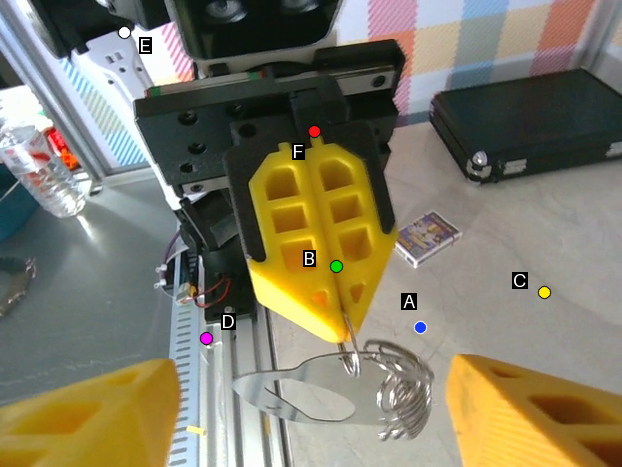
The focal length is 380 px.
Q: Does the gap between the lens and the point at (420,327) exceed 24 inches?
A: no
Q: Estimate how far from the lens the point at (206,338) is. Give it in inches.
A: 19.7 inches
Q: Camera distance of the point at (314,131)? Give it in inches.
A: 5.0 inches
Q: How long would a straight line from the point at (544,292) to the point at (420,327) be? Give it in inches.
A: 6.7 inches
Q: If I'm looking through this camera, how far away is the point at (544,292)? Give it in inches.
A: 19.2 inches
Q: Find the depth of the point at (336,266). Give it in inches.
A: 4.8 inches
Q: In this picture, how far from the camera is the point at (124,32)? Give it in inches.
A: 16.2 inches
